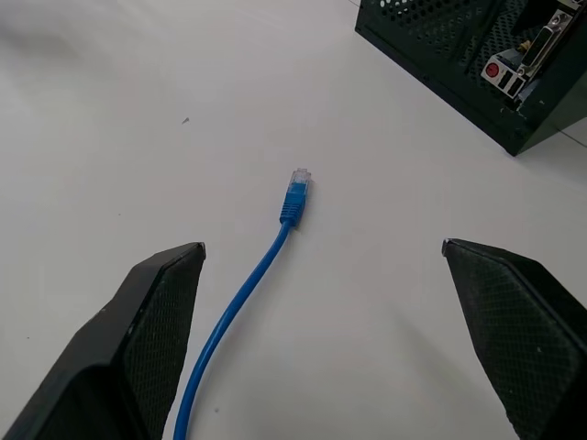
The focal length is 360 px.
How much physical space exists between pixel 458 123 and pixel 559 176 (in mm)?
79

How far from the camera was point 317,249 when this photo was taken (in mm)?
195

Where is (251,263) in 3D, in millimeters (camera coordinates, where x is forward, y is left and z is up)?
(186, 19, -22)

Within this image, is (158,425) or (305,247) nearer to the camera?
(158,425)

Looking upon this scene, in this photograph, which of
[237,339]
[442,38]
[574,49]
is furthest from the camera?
[442,38]

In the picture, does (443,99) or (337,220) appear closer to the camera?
(337,220)

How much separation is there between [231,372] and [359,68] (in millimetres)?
267

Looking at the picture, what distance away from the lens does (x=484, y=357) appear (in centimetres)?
8.2

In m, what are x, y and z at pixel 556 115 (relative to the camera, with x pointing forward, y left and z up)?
(0.234, -0.176, 0.069)

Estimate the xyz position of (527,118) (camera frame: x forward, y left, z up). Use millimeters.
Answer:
(237, -159, 68)

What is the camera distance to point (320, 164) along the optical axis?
9.20 inches

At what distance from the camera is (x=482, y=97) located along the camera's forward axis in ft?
0.847

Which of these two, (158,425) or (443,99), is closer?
(158,425)

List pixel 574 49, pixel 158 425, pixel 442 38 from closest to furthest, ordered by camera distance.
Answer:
pixel 158 425 → pixel 574 49 → pixel 442 38

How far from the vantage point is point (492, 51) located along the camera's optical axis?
0.789 feet

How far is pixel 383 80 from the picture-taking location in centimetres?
30.2

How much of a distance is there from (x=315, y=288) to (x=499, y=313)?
0.357 ft

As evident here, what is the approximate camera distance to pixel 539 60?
216 millimetres

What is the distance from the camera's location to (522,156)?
0.259m

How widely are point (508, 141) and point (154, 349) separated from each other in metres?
0.273

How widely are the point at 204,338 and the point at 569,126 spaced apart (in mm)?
303

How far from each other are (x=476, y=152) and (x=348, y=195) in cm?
11.2

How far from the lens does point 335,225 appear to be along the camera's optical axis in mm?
205
